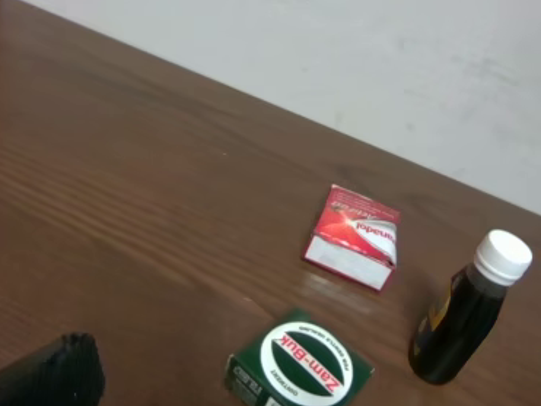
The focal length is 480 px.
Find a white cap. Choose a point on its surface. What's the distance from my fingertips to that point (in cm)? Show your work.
Where the fingertips would meet: at (310, 354), depth ≈ 9.5 cm
White cap: at (503, 253), depth ≈ 27.6 cm
Ahead = object depth − fingertip depth = 27.6 − 9.5 = 18.1 cm
Right of the fingertips ≈ 11.1 cm
Down from the fingertips ≈ 0.5 cm
Straight-line distance = √(ahead² + right² + down²) = √(18.1² + 11.1² + 0.5²) = 21.2 cm
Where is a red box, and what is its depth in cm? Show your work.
Location: (350, 249)
Opposite edges: (318, 222), (395, 253)
Size in pixels = √((395 − 318)² + (253 − 222)²) = 83 px
Real size ≈ 6.5 cm
Depth = focal length × real size / size in pixels = 480 × 6.5 / 83 = 37.6 cm
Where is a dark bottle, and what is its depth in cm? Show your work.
Location: (458, 323)
Opposite edges: (448, 292), (493, 325)
Size in pixels = √((493 − 448)² + (325 − 292)²) = 56 px
Real size ≈ 3.3 cm
Depth = focal length × real size / size in pixels = 480 × 3.3 / 56 = 28.3 cm
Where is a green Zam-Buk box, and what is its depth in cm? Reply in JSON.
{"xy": [296, 374], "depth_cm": 25.7}
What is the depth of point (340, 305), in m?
0.355
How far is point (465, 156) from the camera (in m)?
0.588
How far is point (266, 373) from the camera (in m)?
0.253
